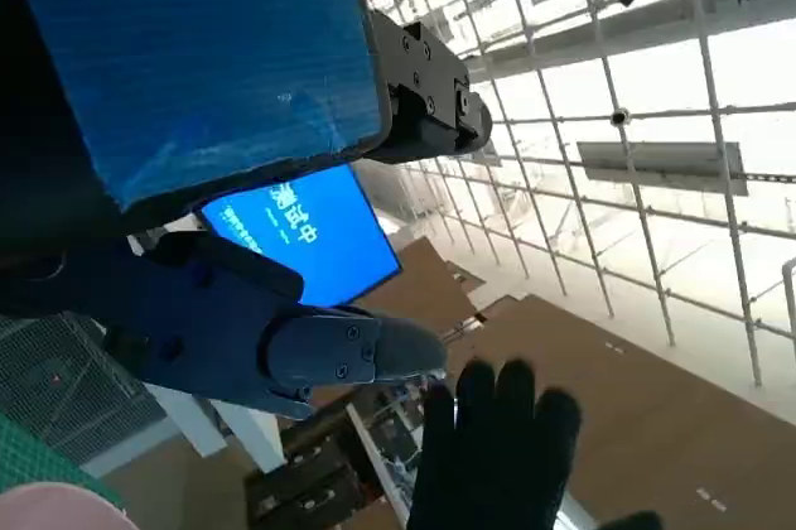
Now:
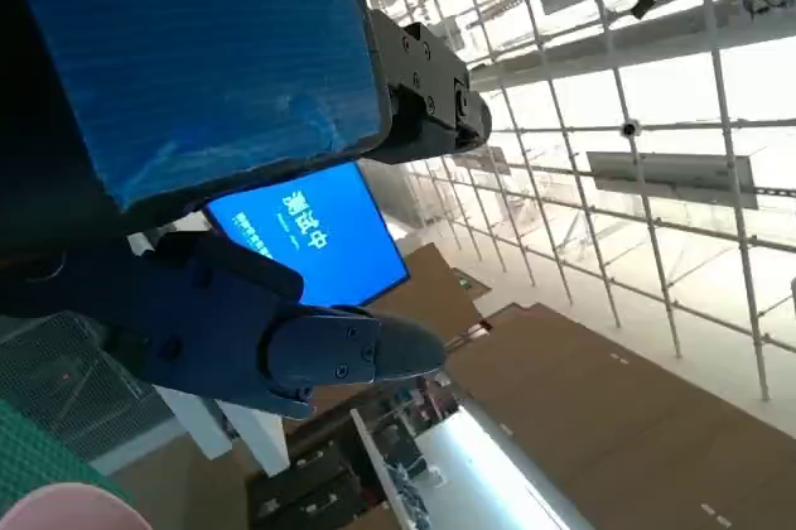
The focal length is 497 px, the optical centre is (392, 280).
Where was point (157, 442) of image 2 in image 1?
[150, 442]
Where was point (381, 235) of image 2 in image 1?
[373, 229]
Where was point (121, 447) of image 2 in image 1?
[114, 448]
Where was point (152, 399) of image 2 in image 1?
[144, 398]
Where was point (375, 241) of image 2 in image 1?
[366, 236]
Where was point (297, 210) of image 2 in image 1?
[286, 204]
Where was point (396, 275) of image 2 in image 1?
[389, 269]
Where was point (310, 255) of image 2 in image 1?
[301, 249]
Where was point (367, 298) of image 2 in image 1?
[359, 292]
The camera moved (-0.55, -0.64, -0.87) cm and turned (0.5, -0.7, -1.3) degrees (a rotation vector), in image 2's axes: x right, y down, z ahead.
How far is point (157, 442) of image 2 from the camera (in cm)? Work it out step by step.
Match in image 1: (150, 442)
Lens distortion: small
With the camera's turn undone = (150, 442) rotated by (-0.5, 0.7, 1.3) degrees = (153, 440)
Shift in x = 153 - 157 = -4 px, too small to triangulate
Depth by eye ≈ 126.6 cm
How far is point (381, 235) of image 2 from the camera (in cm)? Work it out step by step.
Match in image 1: (373, 229)
Lens distortion: small
With the camera's turn undone = (373, 229) rotated by (-0.5, 0.7, 1.3) degrees = (380, 233)
Shift in y = 233 - 235 = -2 px, too small to triangulate
Depth by eye ≈ 123.6 cm
